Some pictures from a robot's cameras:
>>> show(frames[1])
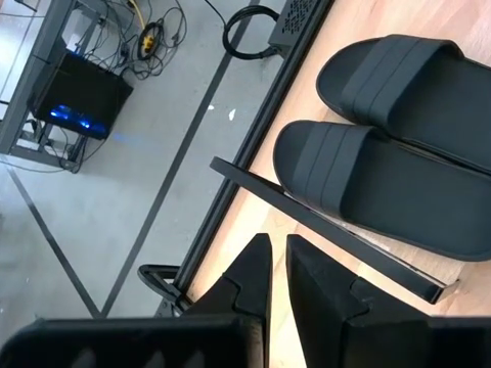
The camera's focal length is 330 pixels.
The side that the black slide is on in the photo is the right.
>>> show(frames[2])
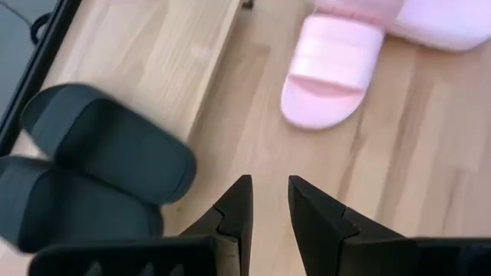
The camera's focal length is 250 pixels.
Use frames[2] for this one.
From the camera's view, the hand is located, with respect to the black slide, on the right.
